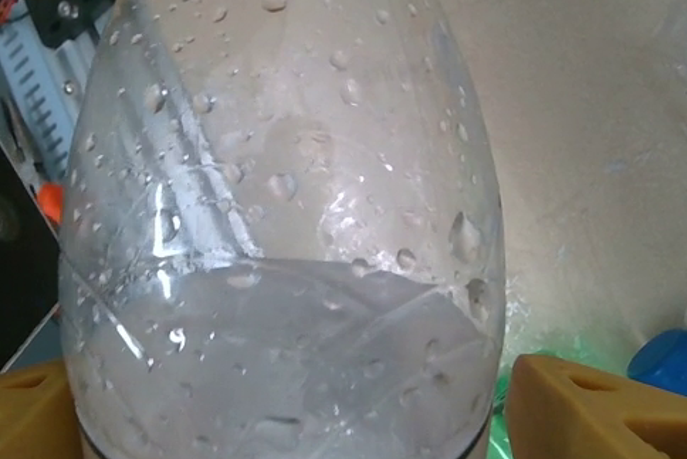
From the camera's view, is the claim 'the blue cap at <677, 363> is not right of the wet bottle at <283, 296>' mistaken?
Answer:
yes
If a tracker's offset is estimated x minus true x (rightward positive), and it put the estimate on the wet bottle at <283, 296> when the truth was the blue cap at <677, 363>, is the offset positive or negative?
Answer:
negative
